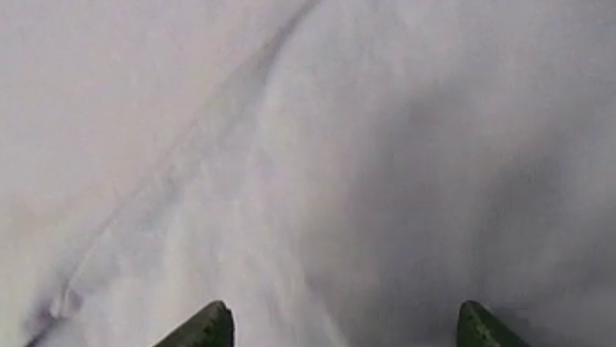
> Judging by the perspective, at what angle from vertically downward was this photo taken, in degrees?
36 deg
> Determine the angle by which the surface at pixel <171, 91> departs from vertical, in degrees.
90 deg
